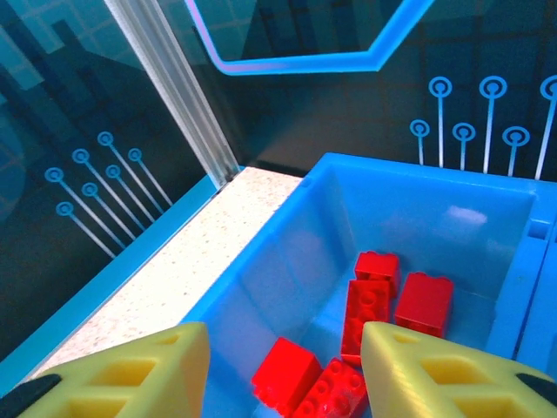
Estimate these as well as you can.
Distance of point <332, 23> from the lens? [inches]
Approx. 11.3 in.

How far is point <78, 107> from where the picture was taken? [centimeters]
Approx. 39.8 cm.

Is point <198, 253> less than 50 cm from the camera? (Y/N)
Y.

